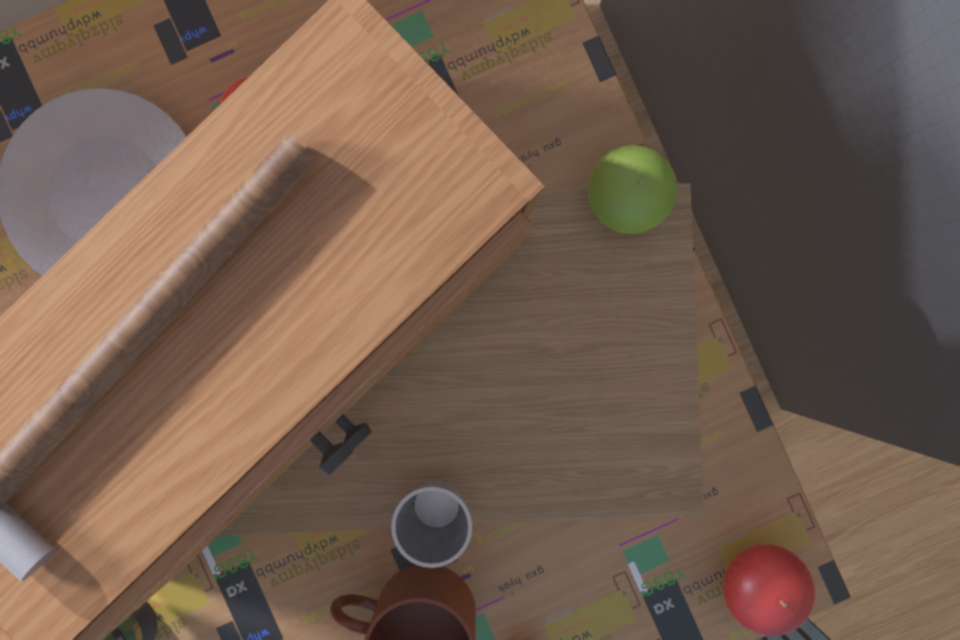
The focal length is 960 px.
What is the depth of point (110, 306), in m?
0.626
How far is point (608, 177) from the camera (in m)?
0.814
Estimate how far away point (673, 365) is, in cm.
87.8
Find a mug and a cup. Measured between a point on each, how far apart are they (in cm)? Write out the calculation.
Mug: at (415, 614), depth: about 87.7 cm
Cup: at (432, 524), depth: about 87.5 cm
Difference across the image: about 8.4 cm
Depth difference = 87.7 - 87.5 = 0.2 cm
Distance = sqrt(difference across the image^2 + depth difference^2) = sqrt(8.4^2 + 0.2^2) = 8.4 cm
